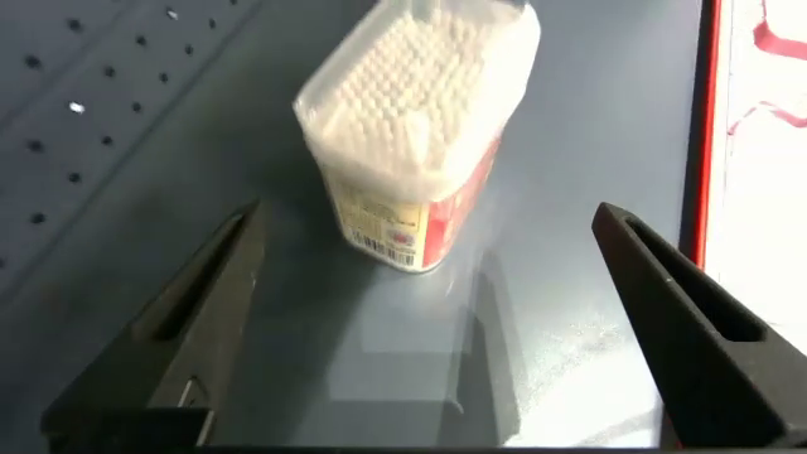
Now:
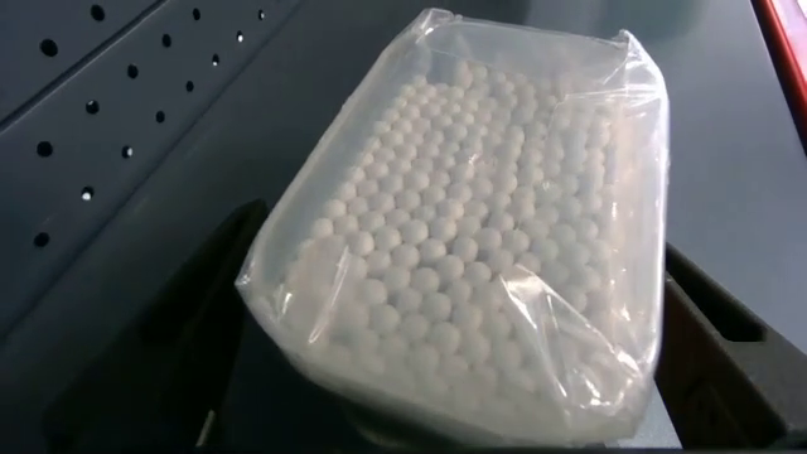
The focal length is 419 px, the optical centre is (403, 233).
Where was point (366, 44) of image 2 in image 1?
out of view
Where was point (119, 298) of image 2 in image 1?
[190, 154]
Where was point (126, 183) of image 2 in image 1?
[191, 74]
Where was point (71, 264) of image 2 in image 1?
[155, 128]
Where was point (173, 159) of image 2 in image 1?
[223, 59]
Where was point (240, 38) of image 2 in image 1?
out of view
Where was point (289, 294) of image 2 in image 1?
[321, 121]
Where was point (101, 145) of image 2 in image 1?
[177, 42]
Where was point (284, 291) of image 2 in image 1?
[319, 119]
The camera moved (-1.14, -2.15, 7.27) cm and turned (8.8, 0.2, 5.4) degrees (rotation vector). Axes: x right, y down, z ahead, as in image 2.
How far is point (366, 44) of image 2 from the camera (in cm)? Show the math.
In image 1: out of view, so can't triangulate
Depth: about 25.4 cm
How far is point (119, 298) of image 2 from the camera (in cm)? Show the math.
In image 1: (190, 154)
Lens distortion: small
Without the rotation = (190, 154) rotated by (-8.8, -0.2, -5.4) degrees = (188, 239)
Parallax in x = 188 - 119 = 69 px
Pixels from centre = 188 - 403 = -215 px
Depth = (focal length * move right - pixels from centre * move ahead) / parallax = (419 * (-1.14) - (-215) * 7.27) / 69 = (-477.66 - (-1563.05)) / 69 = 1085.39 / 69 = 15.7 cm
